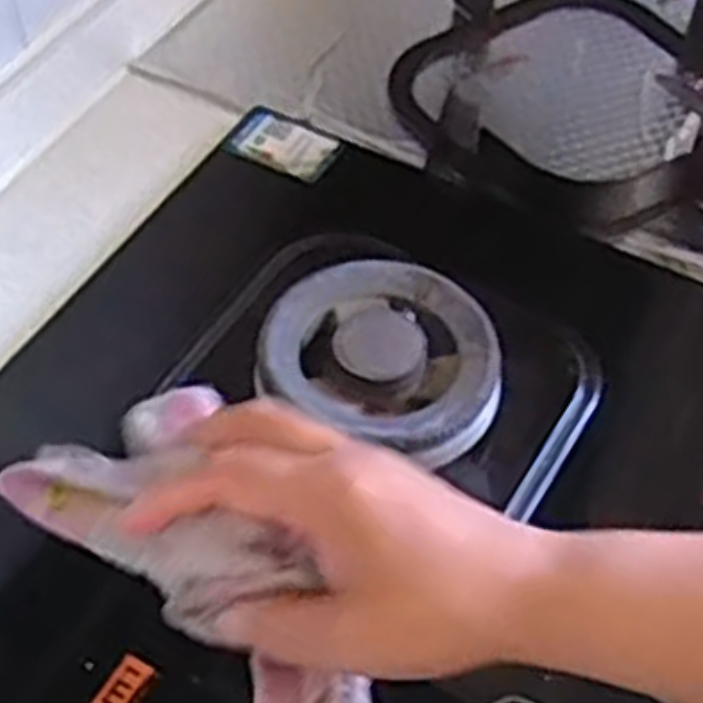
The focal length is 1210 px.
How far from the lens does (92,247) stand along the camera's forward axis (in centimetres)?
80.5

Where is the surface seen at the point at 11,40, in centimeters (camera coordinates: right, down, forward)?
(-22.3, -20.3, 82.1)

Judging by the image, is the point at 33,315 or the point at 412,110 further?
the point at 412,110

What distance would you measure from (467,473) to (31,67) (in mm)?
422

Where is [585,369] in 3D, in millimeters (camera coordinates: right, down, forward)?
(141, 11, 720)

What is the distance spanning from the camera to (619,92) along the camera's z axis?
3.156 feet

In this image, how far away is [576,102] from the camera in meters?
0.945

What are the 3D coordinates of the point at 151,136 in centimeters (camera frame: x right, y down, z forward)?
(-14.3, -15.2, 88.3)

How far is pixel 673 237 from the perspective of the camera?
2.757ft

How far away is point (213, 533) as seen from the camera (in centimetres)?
41.1

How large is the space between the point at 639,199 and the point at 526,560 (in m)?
0.497

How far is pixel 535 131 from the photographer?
35.39 inches

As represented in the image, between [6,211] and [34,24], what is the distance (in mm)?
129

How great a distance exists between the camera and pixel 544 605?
1.242 feet

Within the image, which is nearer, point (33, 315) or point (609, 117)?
point (33, 315)

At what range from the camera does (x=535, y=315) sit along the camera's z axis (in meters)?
0.746

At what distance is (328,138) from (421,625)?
53.2 cm

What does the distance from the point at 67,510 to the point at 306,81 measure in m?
0.564

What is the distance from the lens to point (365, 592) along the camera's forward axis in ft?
1.259

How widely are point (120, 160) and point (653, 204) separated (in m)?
0.373
